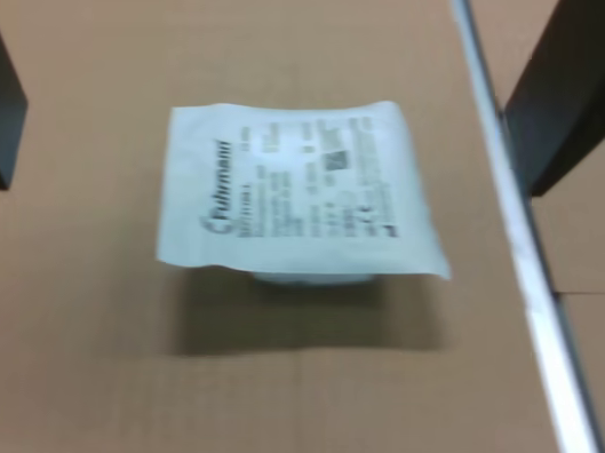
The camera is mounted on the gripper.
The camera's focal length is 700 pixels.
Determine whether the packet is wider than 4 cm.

Yes.

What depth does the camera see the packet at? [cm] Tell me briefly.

About 23.2 cm from the camera.

